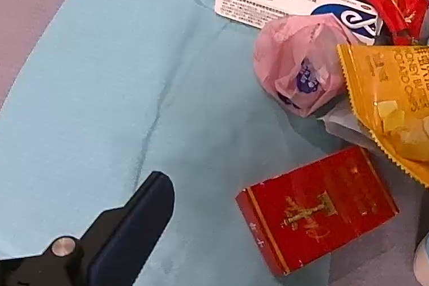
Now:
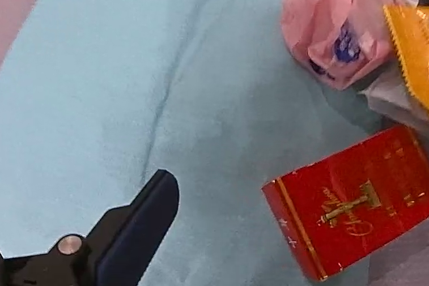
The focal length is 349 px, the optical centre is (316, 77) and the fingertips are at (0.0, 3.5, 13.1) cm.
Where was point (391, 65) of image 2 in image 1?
[344, 95]
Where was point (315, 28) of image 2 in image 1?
[281, 64]
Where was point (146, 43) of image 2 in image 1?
[139, 72]
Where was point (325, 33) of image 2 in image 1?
[288, 69]
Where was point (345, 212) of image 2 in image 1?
[305, 217]
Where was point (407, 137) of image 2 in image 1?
[361, 157]
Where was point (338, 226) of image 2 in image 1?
[298, 229]
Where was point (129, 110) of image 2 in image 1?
[124, 127]
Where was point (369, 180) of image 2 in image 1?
[326, 191]
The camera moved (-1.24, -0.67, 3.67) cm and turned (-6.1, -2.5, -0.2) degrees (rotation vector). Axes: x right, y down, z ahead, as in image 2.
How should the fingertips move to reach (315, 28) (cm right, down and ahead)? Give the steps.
Match in image 1: (281, 64)
Lens distortion: small
Without the rotation = (281, 64) rotated by (6.1, 2.5, 0.2) degrees = (296, 27)
Shift in x = 296 - 315 = -19 px
Pixels from centre = 296 - 316 = -20 px
Depth = (focal length · move right - pixels from centre · move ahead) / shift = (349 · (-1.24) - (-20) · 3.67) / (-19) = (-432.76 - (-73.4)) / (-19) = -359.36 / (-19) = 18.9 cm
Right of the camera = (x - centre x) · depth / focal length = (315 - 316) · 18.9 / 349 = -0.1 cm
Down from the camera = (y - centre y) · depth / focal length = (28 - 77) · 18.9 / 349 = -2.7 cm
From the fingertips = (right, down, depth) - fingertips = (-0.1, -2.7, 18.9) - (0.0, 3.5, 13.1) = (-0.1, -6.2, 5.8) cm
Between the fingers? no
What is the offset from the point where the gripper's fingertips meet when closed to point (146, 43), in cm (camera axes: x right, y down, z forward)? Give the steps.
Match in image 1: (139, 72)
Lens distortion: too large to triangulate
Depth ≈ 19.5 cm
Right of the camera ≈ -10.4 cm
Down from the camera ≈ -2.1 cm
From the fingertips = (right, down, depth) - fingertips = (-10.4, -2.1, 19.5) - (0.0, 3.5, 13.1) = (-10.4, -5.6, 6.4) cm
Between the fingers? no
